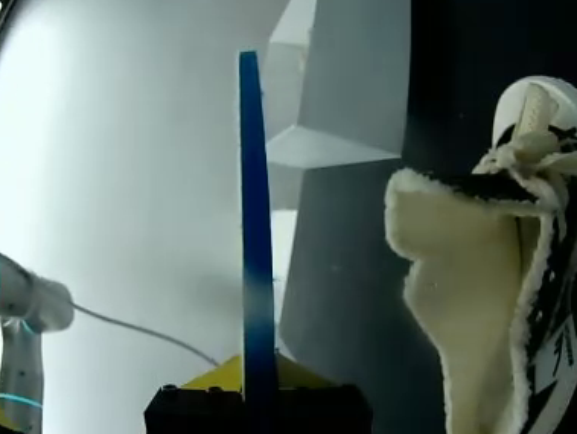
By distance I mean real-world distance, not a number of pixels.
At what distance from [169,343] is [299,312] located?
46.51 inches

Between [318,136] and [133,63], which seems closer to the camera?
[318,136]

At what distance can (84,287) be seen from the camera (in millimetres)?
1388

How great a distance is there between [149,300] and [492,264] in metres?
1.60

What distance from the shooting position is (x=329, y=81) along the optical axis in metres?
0.34

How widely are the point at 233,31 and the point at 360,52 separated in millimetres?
1477

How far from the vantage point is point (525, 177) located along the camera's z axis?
122 millimetres

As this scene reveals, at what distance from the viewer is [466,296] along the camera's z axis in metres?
0.17

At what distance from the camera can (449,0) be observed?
0.29 m

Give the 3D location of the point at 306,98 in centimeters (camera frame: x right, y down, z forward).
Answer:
(2.2, -13.2, 34.0)

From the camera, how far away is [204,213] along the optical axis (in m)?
1.55

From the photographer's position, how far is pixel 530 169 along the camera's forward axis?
0.12 m

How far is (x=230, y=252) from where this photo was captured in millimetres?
1592

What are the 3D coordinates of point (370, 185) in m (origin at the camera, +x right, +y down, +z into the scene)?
(0.116, -0.046, 0.445)

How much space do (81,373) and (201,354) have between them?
72.3 cm

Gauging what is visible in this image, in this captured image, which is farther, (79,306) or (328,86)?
(79,306)

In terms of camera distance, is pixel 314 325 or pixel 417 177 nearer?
pixel 417 177
